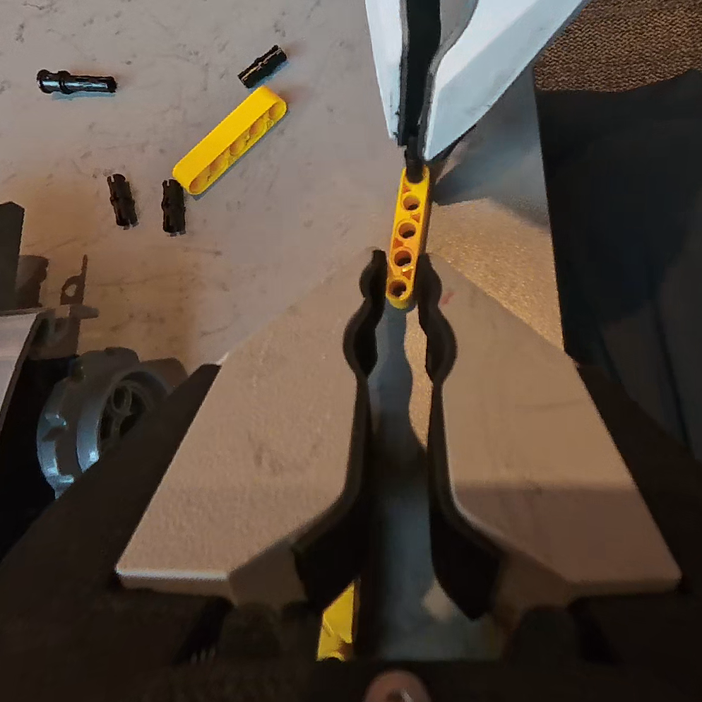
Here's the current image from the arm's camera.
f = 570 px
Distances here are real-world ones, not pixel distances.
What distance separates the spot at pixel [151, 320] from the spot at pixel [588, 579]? About 0.141m apart.
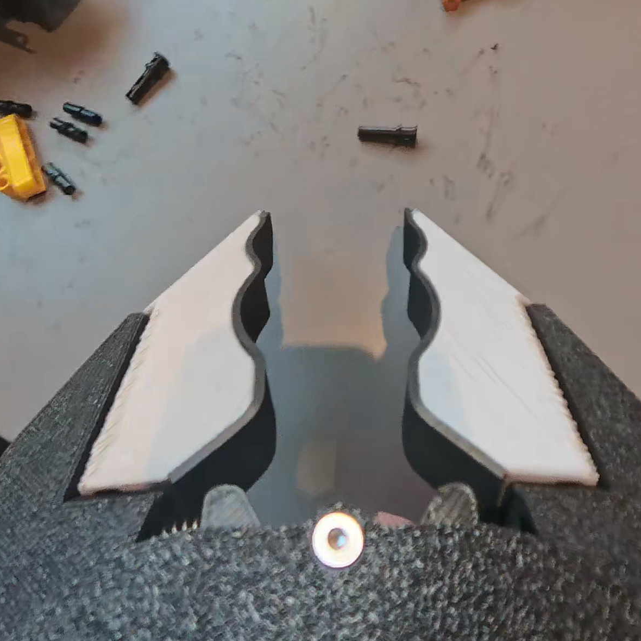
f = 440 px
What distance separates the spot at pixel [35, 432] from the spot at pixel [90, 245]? About 0.122m apart.
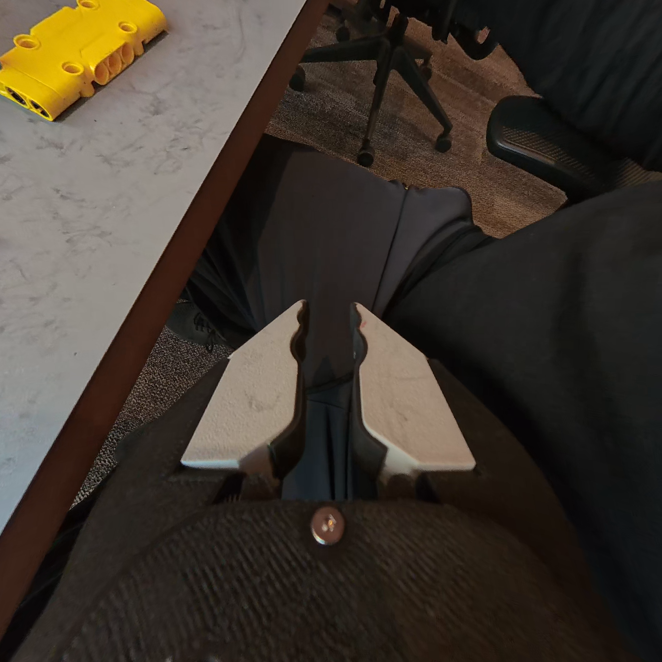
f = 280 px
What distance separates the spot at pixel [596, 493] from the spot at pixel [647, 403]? About 0.035m apart.
